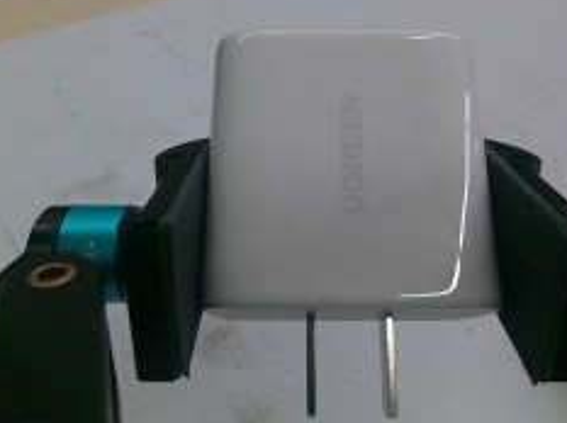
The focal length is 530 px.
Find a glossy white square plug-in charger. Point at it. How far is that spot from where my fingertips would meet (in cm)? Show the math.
Where the fingertips would meet: pixel (339, 210), depth: about 11.4 cm
Glossy white square plug-in charger: pixel (349, 215), depth: about 9.1 cm
Forward = object depth - fingertip depth = 9.1 - 11.4 = -2.3 cm
Right of the fingertips: about 0.0 cm
Down from the fingertips: about -0.1 cm
Distance = sqrt(forward^2 + right^2 + down^2) = sqrt((-2.3)^2 + 0.0^2 + (-0.1)^2) = 2.3 cm
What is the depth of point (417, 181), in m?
0.092
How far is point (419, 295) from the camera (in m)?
0.087
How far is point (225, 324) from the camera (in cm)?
21.8
